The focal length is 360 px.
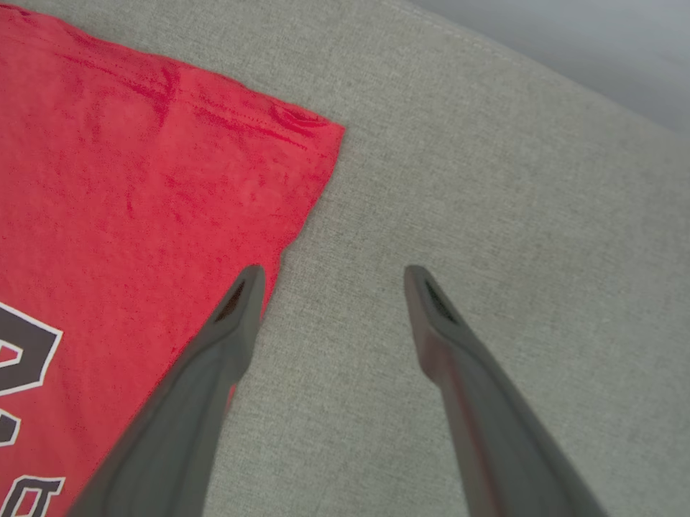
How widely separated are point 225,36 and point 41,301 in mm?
166

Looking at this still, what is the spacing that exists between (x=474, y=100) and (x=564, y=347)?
0.483 feet

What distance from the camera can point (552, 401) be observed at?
0.207 meters

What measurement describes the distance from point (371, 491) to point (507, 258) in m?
0.152

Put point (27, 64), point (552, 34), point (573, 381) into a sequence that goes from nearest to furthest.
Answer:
point (27, 64)
point (573, 381)
point (552, 34)

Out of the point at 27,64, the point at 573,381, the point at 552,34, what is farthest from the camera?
the point at 552,34

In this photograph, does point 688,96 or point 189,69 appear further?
point 688,96

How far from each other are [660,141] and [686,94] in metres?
0.204

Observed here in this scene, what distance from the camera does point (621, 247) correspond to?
20.5cm

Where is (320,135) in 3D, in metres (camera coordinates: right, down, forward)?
(-0.013, -0.064, 0.180)

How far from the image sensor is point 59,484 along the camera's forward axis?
185 mm

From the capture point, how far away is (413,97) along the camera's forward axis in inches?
7.33

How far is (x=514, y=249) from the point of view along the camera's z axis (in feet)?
0.644

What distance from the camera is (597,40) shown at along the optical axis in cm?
31.0

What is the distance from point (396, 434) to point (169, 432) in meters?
0.164

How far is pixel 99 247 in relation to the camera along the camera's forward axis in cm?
17.1

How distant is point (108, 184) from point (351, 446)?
0.189 m

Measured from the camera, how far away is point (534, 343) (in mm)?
202

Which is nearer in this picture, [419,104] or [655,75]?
[419,104]

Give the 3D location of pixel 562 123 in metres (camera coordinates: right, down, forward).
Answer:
(0.120, -0.075, 0.198)

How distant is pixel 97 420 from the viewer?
7.12 inches

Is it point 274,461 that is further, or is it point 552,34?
point 552,34

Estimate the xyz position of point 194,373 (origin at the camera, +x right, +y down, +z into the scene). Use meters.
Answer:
(-0.031, 0.023, 0.071)
